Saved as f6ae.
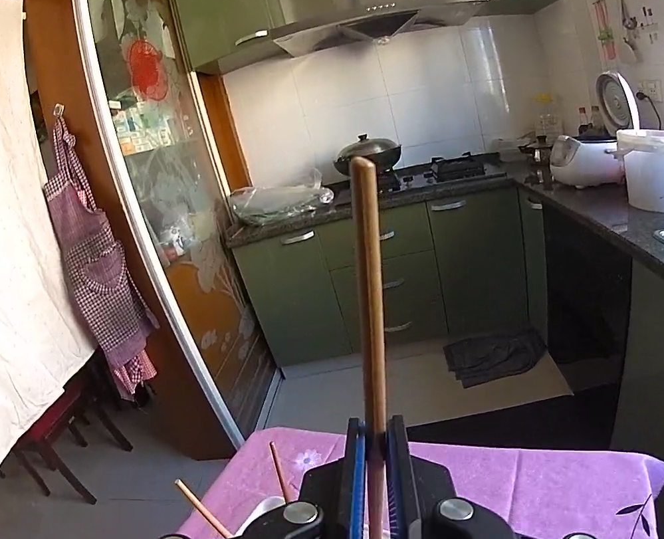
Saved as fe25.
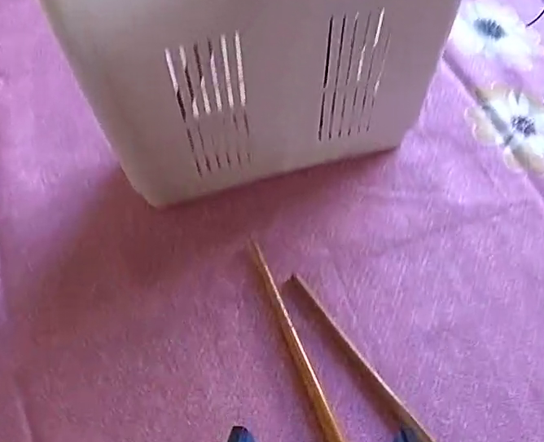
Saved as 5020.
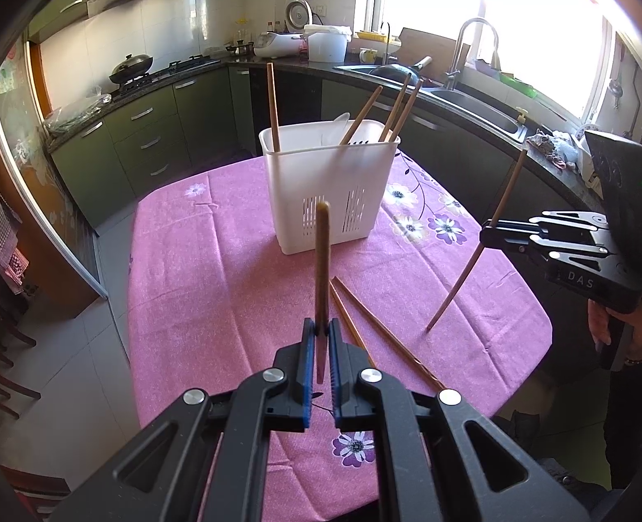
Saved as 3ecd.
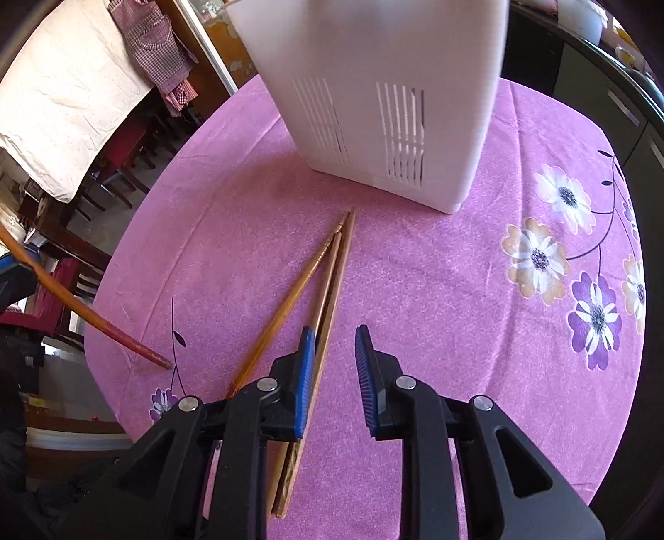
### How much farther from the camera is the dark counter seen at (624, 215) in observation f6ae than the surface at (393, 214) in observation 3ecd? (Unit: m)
0.72

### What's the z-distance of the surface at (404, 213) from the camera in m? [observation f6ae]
1.69

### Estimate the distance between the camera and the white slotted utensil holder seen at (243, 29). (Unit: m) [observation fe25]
0.15

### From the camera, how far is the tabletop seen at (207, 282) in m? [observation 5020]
0.31

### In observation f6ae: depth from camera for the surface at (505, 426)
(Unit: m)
1.35

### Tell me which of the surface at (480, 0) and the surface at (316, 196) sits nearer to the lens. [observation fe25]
surface at (316, 196)

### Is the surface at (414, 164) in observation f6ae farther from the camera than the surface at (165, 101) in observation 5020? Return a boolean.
True

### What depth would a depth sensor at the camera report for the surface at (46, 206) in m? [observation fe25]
0.24

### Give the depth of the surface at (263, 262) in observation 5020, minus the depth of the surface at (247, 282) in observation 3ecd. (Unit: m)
0.15

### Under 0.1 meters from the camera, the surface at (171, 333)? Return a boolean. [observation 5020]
False

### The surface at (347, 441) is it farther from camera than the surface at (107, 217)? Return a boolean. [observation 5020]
False

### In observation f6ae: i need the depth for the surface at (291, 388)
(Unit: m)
2.00

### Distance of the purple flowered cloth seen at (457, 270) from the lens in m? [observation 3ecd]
0.15

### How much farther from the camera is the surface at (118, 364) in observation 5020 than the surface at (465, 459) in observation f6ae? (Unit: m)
0.37

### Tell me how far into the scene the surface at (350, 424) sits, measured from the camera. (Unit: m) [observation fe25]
0.19

